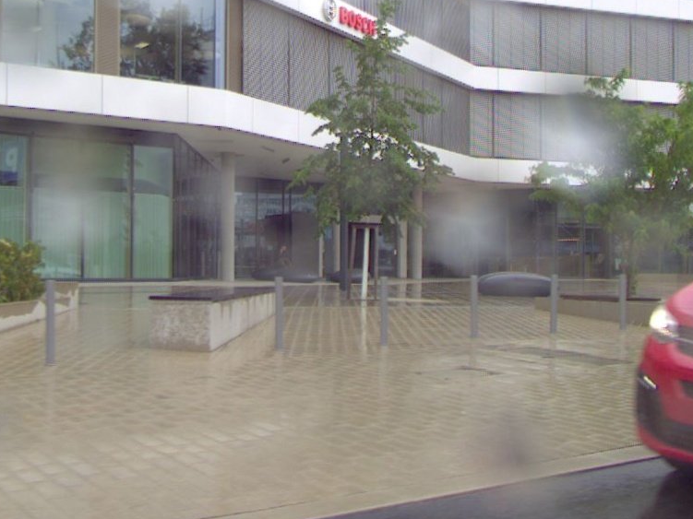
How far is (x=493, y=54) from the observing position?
148 ft

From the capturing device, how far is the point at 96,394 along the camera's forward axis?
7.83 m

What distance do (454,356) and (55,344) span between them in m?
4.85

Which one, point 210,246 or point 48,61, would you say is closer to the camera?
point 48,61

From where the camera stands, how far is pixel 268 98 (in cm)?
2889

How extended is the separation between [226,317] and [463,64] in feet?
109

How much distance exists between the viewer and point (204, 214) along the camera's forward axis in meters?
35.4

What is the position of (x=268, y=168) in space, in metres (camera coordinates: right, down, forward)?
(-3.55, -3.97, 40.81)

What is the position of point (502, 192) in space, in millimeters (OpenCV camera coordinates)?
(9346, -4033, 58017)

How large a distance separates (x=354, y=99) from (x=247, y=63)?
8.07m

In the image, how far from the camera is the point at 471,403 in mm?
8308

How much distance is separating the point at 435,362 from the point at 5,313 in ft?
20.8

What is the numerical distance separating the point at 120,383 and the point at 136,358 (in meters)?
1.55

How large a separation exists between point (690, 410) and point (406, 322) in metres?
8.74

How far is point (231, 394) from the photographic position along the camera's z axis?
8089 mm

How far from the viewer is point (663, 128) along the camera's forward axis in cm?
2400

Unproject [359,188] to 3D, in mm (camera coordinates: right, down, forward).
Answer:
(240, -1662, 22276)

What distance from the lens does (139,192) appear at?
7011 centimetres

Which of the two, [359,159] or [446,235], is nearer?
[359,159]

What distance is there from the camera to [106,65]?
24753mm

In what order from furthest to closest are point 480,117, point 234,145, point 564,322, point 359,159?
point 480,117, point 234,145, point 359,159, point 564,322

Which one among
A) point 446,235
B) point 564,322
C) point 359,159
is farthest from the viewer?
point 446,235
